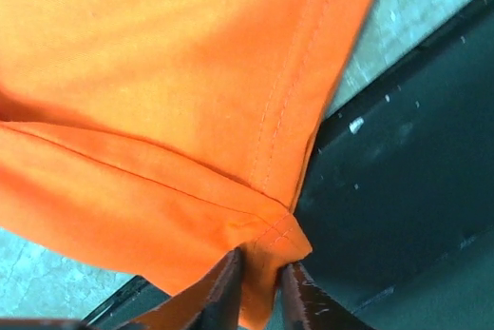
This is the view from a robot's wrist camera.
can u tell if the orange cloth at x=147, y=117 is left or right of gripper
Answer in JSON. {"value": "left"}
What is the depth value of the orange cloth in millimetres? Answer in JSON. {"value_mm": 133}
